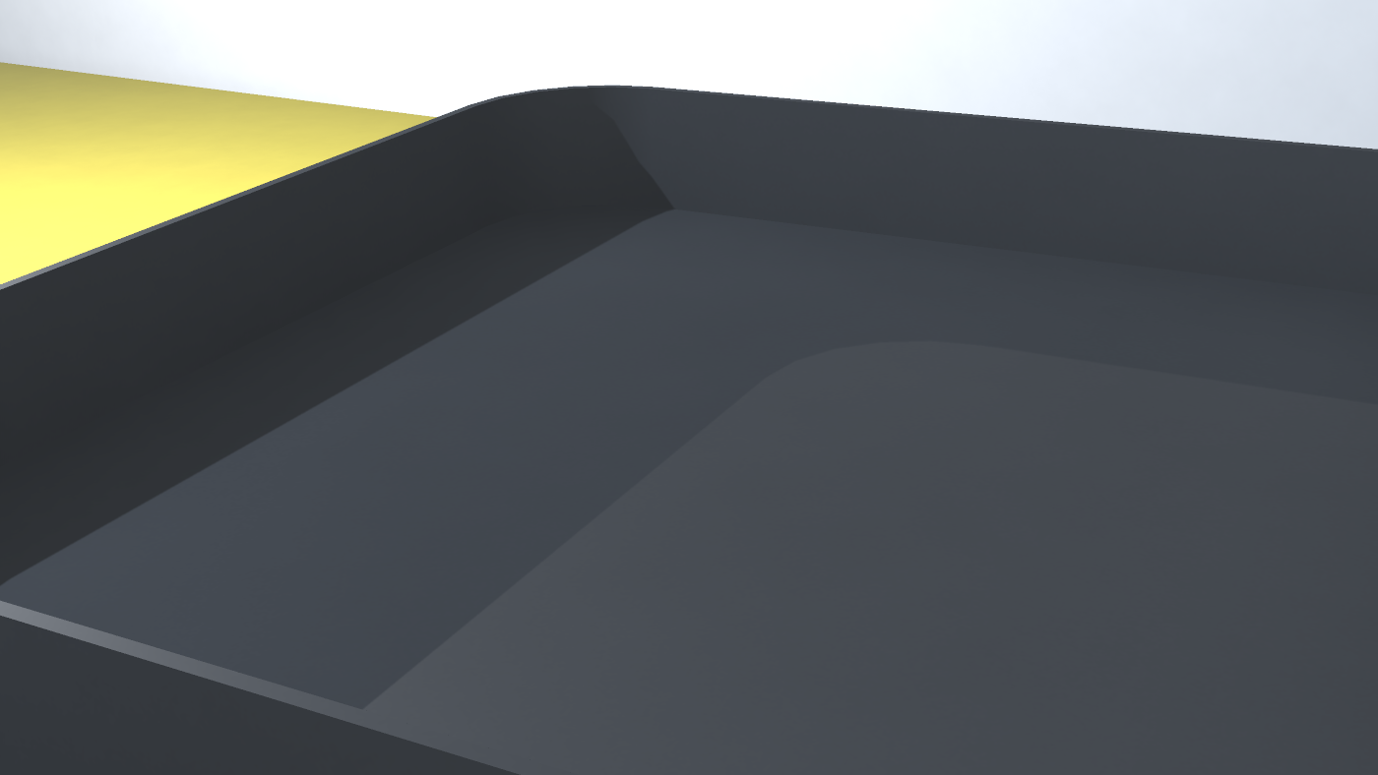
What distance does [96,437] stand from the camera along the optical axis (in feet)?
0.890

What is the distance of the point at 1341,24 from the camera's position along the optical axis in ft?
7.110

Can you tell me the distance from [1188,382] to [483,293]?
0.136 metres

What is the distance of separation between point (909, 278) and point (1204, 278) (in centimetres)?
5.7

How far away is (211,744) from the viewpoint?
0.156 m

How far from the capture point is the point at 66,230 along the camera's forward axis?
244.9 centimetres

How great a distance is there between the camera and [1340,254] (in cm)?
31.4

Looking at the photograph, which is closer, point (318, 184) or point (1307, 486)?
point (1307, 486)

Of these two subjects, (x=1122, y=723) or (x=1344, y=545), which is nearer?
(x=1122, y=723)

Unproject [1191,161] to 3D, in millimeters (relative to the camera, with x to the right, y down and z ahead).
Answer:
(97, -44, 321)

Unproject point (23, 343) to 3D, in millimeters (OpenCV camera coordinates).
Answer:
(-105, -7, 262)

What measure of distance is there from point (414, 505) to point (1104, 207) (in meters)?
0.161

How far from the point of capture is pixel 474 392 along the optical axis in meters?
0.284

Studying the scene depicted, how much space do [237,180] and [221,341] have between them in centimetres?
248.2

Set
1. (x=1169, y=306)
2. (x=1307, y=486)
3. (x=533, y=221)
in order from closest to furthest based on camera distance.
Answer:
1. (x=1307, y=486)
2. (x=1169, y=306)
3. (x=533, y=221)

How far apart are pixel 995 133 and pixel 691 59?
2419 millimetres

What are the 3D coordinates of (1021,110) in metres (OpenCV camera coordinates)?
(0.488, -0.407, 2.440)

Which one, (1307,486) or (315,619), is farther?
(1307,486)

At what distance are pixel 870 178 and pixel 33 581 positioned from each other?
0.637 ft

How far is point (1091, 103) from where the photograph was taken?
2.381m

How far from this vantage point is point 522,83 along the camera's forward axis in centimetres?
290.6

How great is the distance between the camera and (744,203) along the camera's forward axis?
371mm

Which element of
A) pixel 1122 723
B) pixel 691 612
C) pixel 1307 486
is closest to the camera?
pixel 1122 723
